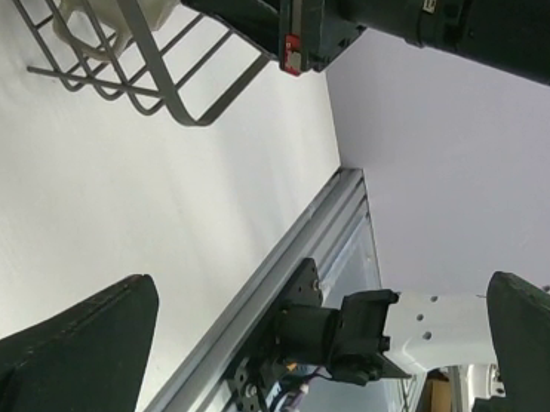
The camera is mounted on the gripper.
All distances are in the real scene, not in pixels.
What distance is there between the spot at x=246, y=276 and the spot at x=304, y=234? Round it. 14 cm.
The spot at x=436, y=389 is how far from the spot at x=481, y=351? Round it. 357 cm.
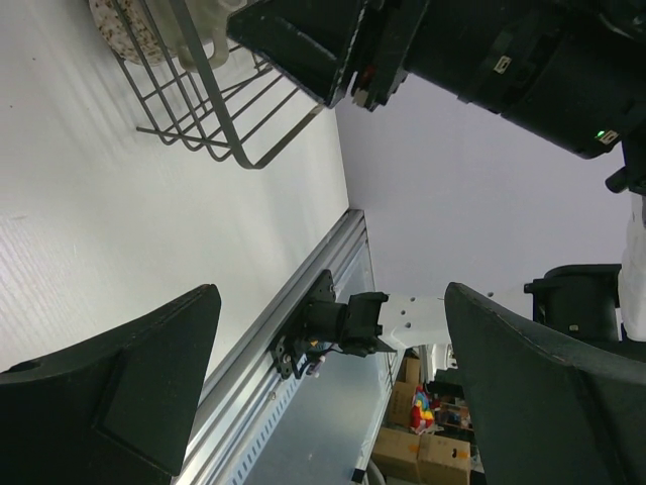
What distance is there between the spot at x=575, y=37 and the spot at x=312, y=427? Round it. 67 cm.
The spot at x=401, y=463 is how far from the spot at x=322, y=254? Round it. 336 cm.
